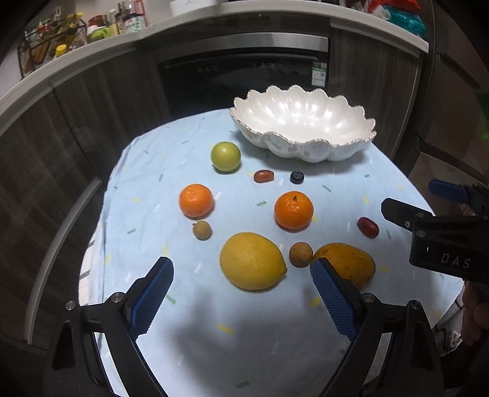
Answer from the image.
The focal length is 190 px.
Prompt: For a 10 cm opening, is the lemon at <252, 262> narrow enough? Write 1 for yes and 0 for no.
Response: 1

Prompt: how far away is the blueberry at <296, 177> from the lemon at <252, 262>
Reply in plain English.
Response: In the real scene, the lemon at <252, 262> and the blueberry at <296, 177> are separated by 16.4 cm, point to point.

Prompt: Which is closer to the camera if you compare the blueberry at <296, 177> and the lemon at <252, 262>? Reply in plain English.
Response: Comparing how far the blueberry at <296, 177> and the lemon at <252, 262> are from the camera, the nearer is the lemon.

